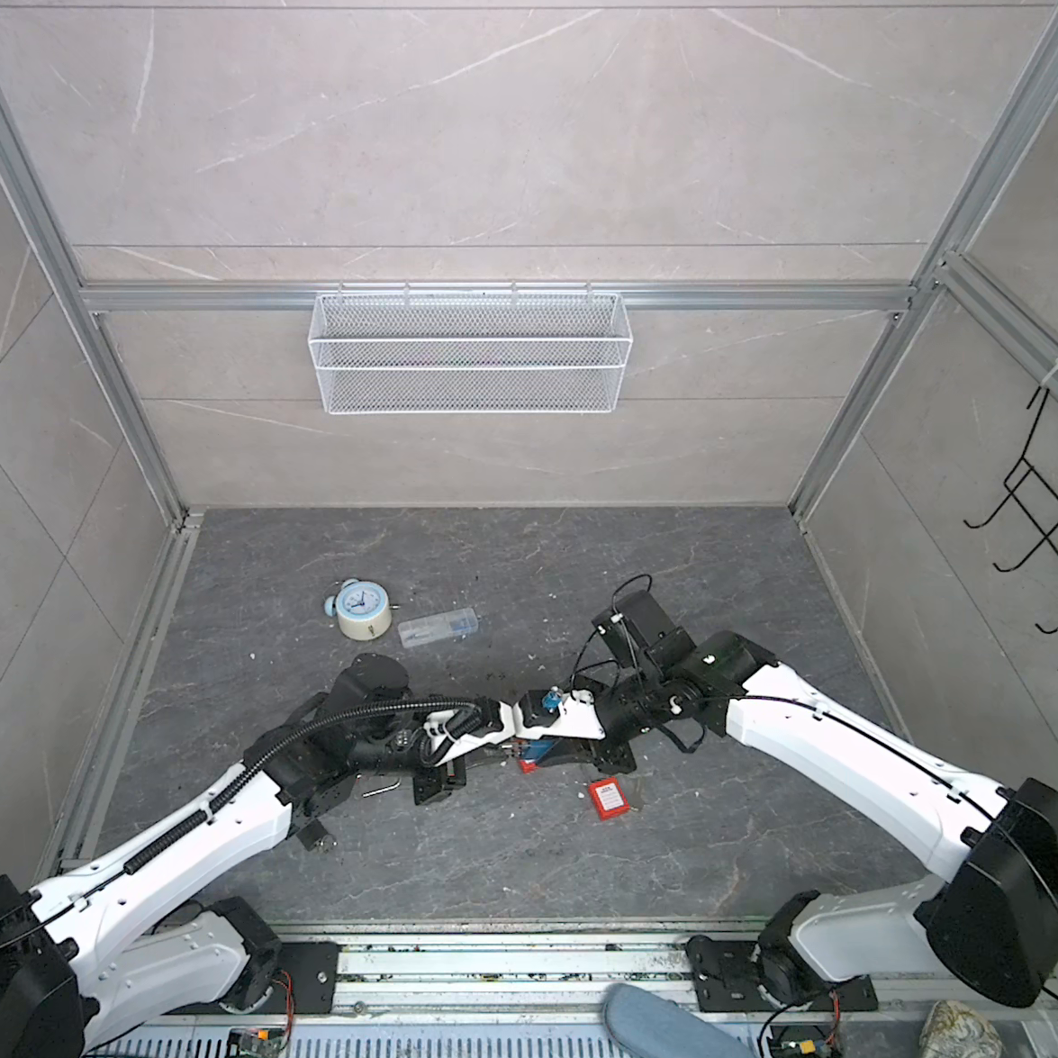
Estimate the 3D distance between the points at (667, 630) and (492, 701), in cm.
18.2
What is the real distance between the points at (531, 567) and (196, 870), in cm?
76.5
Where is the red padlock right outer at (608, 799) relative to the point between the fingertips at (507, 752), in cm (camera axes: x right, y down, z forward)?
14.5, 10.4, 14.6
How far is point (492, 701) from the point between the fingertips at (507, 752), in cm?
12.8
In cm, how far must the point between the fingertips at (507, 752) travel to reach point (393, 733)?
15.6
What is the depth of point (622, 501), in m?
1.257
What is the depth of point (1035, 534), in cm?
75.8
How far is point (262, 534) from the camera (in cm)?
119.6
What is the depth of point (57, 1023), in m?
0.402
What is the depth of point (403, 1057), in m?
0.705
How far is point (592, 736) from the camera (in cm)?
66.8
